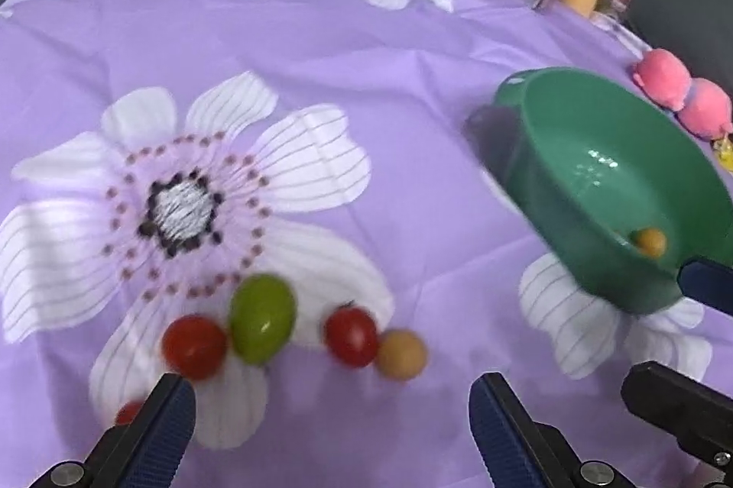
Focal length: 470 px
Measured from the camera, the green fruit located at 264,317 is 8.4 in away.
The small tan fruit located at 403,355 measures 1.0 in across.
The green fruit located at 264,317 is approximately 1.2 in in width.
